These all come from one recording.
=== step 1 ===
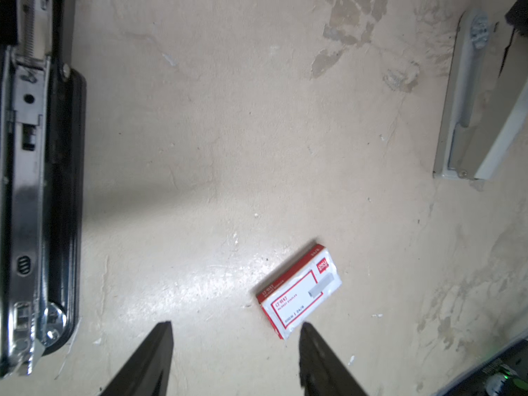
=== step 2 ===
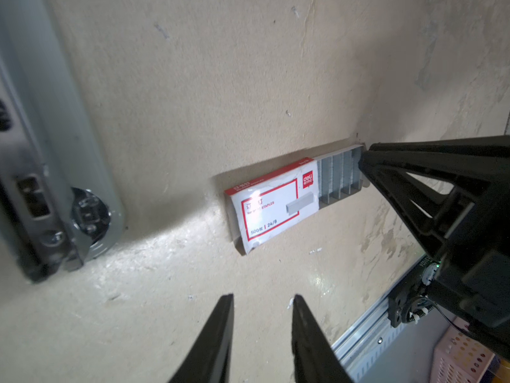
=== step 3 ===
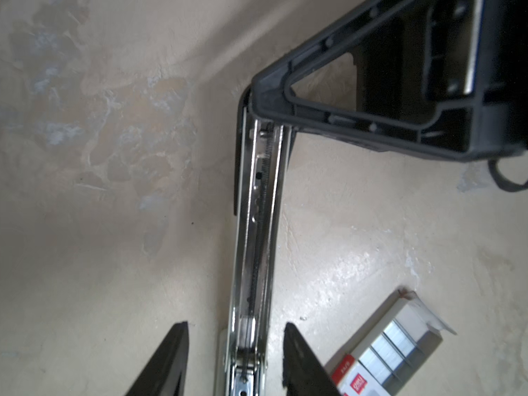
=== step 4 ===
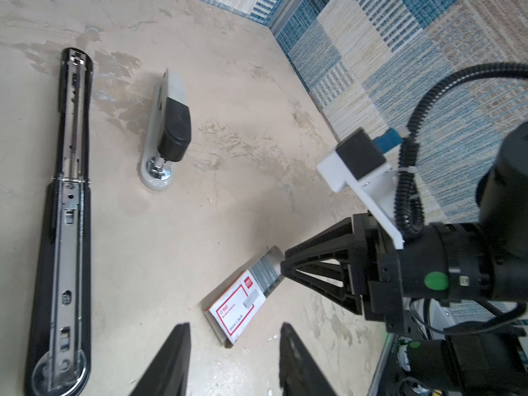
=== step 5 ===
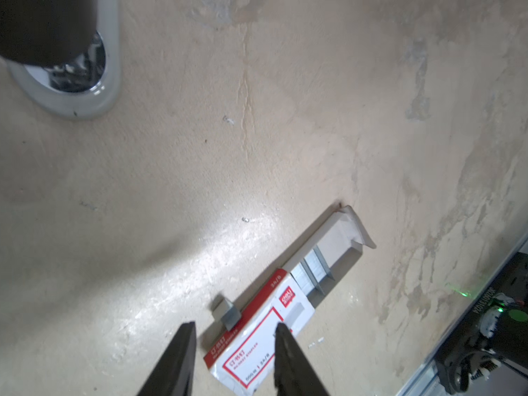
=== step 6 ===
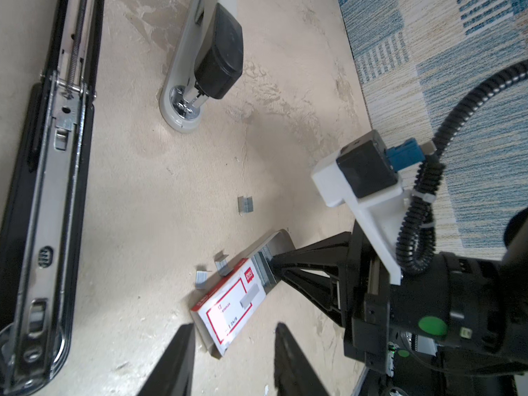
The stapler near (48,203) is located 4.1 inches from the end effector's fingertips.
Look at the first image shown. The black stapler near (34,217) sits 4.0 inches from the gripper's fingertips.
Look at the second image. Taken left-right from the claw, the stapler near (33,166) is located 2.6 inches left.
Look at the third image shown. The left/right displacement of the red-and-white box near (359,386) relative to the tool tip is 3.5 inches right.
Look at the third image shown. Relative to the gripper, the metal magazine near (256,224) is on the right.
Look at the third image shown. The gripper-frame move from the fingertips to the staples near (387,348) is 4.4 inches right, 2.9 inches down and 1.7 inches forward.
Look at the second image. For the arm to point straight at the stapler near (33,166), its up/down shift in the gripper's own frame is 2.5 inches up.
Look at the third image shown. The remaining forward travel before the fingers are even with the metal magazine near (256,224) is 2.0 inches.
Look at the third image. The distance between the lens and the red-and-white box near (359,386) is 6.4 inches.
